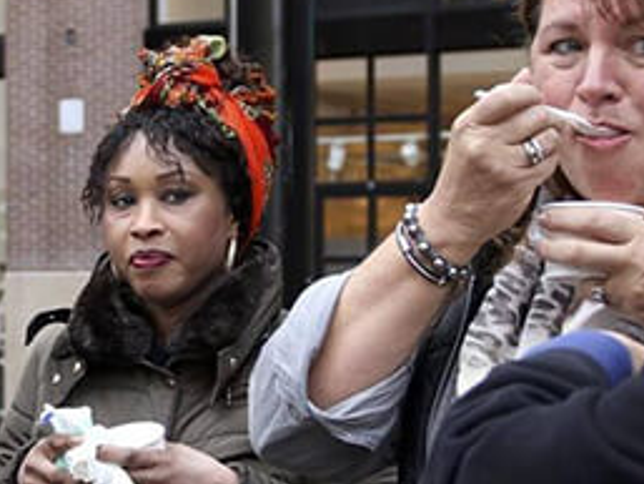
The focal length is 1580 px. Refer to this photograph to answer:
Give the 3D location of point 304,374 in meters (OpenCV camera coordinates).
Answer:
(-0.02, 0.18, 2.17)

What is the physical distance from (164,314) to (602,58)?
1296 mm

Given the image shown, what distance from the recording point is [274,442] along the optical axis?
2.25 metres

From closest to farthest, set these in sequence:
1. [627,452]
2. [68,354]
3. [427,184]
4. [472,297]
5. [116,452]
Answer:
[627,452] < [472,297] < [116,452] < [68,354] < [427,184]

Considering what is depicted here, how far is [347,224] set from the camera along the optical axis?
52.3ft

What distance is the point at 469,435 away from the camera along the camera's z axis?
4.76 feet

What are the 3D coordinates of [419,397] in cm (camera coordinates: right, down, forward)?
(14, 22, 226)

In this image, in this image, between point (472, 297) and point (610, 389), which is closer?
point (610, 389)

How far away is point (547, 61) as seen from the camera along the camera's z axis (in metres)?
2.20

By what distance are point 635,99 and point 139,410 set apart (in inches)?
51.3

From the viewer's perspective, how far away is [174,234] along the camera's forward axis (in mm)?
3097

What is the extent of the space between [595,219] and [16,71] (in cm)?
1521

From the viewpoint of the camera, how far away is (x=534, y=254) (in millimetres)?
2067

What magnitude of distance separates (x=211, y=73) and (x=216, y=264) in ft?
1.33

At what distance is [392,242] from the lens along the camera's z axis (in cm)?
210

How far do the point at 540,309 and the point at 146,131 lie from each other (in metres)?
1.33

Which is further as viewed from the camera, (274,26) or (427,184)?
(427,184)

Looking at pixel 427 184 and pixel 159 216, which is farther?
pixel 427 184

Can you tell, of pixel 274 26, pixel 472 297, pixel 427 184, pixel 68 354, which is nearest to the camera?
pixel 472 297

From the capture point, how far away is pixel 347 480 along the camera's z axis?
7.79 ft

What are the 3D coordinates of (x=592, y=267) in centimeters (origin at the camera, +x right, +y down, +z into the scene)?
(31, 3, 183)

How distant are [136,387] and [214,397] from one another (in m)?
0.17

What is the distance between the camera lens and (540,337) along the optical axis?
2018 mm
